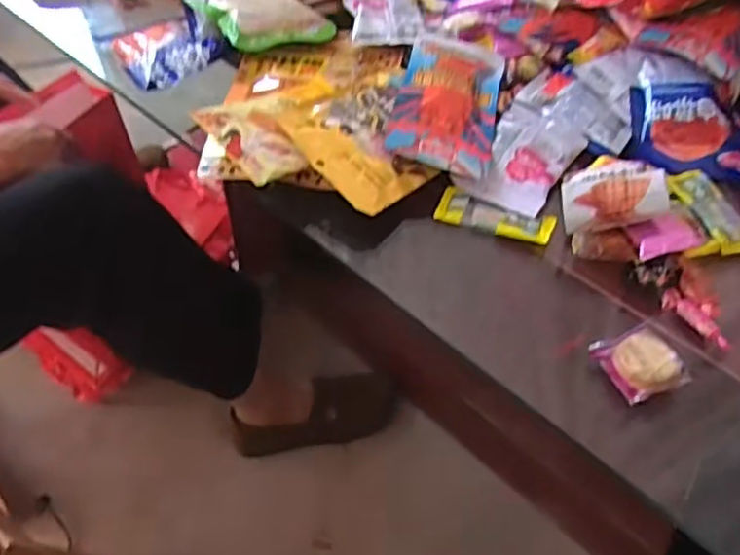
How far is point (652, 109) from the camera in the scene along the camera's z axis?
2.191 feet

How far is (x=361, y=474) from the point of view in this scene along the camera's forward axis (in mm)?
947

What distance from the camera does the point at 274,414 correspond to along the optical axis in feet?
3.036

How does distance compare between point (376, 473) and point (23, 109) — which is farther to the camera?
point (376, 473)

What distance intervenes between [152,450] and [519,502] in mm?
514

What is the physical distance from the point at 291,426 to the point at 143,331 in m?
0.264

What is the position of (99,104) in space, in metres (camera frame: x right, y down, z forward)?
(-0.332, -0.212, 0.840)

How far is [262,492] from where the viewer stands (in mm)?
945

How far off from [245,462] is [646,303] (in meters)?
0.624

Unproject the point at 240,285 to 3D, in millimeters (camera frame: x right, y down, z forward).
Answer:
(-160, 10, 841)

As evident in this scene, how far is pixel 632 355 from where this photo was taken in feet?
1.602

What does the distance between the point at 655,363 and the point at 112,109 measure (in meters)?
0.694

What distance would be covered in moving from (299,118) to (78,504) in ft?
2.067

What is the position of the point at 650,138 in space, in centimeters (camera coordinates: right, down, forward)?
(27.0, -13.3, 65.7)

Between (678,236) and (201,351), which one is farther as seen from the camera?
(201,351)

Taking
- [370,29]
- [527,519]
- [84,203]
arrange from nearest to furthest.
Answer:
[84,203], [370,29], [527,519]

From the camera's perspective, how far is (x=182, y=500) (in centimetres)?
93.6

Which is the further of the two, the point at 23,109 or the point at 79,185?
the point at 23,109

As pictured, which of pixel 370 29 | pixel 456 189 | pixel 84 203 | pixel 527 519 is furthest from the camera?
pixel 527 519

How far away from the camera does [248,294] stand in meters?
0.850

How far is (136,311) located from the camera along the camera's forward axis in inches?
30.08

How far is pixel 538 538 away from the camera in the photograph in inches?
34.13

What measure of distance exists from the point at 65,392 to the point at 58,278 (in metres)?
0.412
